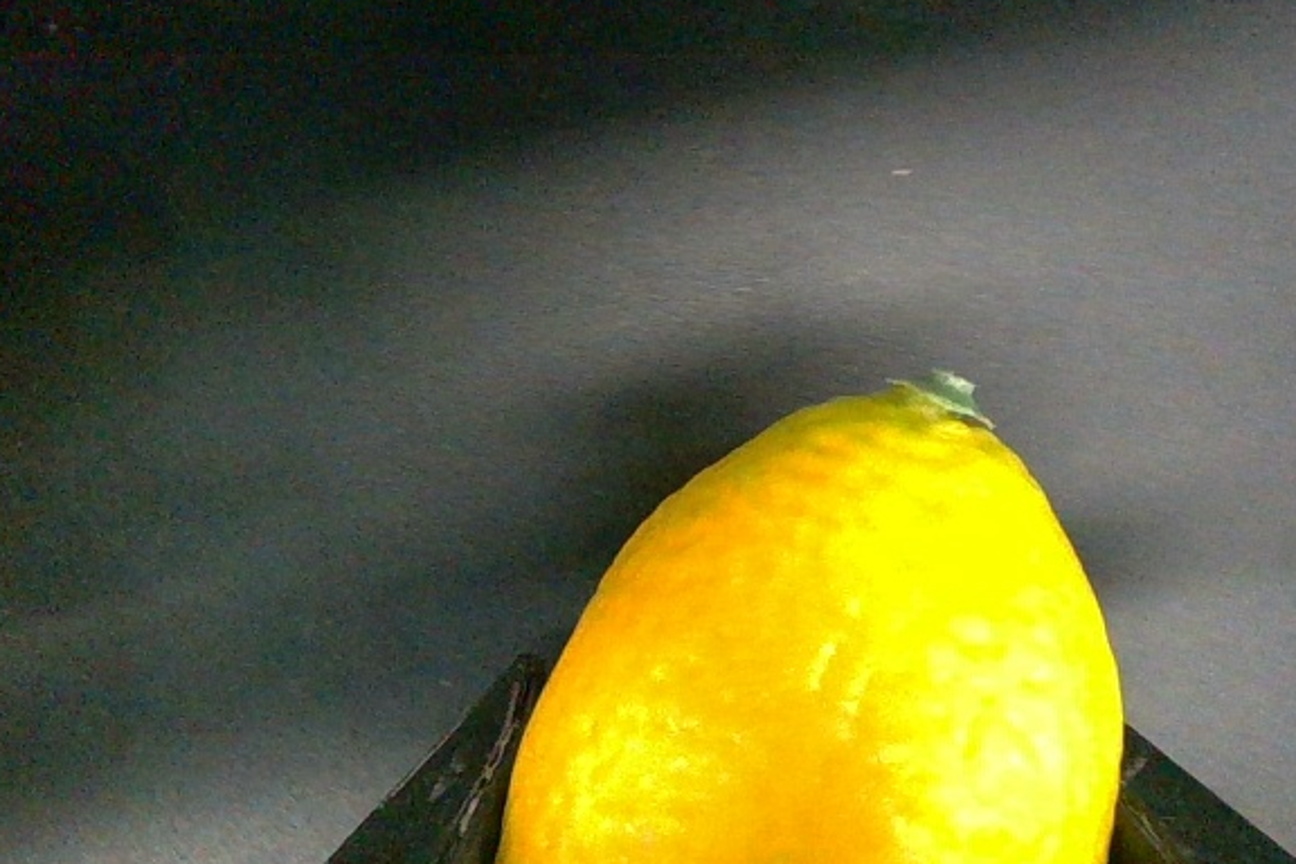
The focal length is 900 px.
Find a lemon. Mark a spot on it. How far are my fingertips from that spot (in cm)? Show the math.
Where the fingertips would meet: pixel (763, 687), depth: about 10.0 cm
Lemon: pixel (815, 723), depth: about 6.3 cm
Forward = object depth - fingertip depth = 6.3 - 10.0 = -3.7 cm
Right of the fingertips: about 0.1 cm
Down from the fingertips: about -0.6 cm
Distance = sqrt(forward^2 + right^2 + down^2) = sqrt((-3.7)^2 + 0.1^2 + (-0.6)^2) = 3.7 cm
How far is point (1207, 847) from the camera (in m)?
0.07
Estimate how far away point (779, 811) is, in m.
0.06
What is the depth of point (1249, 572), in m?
0.14
